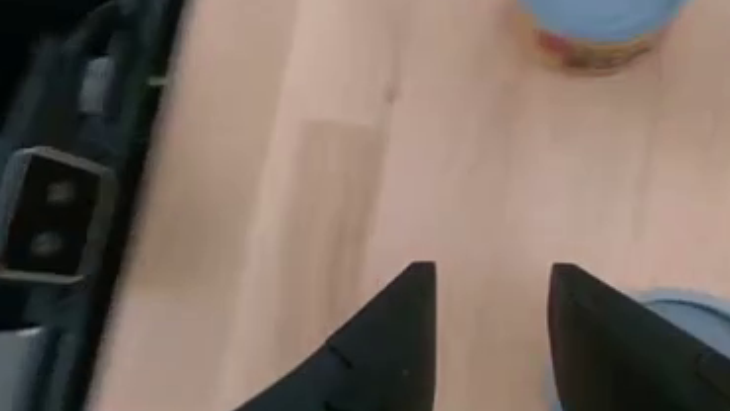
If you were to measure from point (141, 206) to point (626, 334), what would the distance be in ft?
0.75

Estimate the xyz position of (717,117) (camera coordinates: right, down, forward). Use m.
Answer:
(0.125, -0.031, 0.215)

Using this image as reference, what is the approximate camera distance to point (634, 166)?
220 mm

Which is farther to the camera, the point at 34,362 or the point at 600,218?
the point at 34,362

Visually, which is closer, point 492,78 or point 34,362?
point 492,78

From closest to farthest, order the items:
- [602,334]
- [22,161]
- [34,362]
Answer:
1. [602,334]
2. [22,161]
3. [34,362]

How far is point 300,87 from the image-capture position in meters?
0.26

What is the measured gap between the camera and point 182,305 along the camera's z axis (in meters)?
0.26

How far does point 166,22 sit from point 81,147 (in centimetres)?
6.6

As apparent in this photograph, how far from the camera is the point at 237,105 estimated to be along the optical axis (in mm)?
262

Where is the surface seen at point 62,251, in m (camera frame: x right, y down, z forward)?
(-0.105, 0.016, 0.236)

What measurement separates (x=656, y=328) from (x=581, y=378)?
14mm

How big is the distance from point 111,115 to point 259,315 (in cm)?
10.2

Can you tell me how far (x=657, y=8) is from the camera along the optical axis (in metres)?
0.20

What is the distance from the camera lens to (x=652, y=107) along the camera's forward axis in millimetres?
221

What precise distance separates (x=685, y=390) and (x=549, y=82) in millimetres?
186

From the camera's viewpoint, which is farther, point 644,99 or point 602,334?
point 644,99

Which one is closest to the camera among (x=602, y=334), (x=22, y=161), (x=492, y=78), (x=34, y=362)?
(x=602, y=334)

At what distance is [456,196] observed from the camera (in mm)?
234

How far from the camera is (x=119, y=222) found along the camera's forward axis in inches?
10.33

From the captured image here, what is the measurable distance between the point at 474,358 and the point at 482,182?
6.3 cm

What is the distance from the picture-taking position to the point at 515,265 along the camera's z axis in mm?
225

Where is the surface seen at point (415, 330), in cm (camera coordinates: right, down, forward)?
(0.6, 1.5, 7.7)
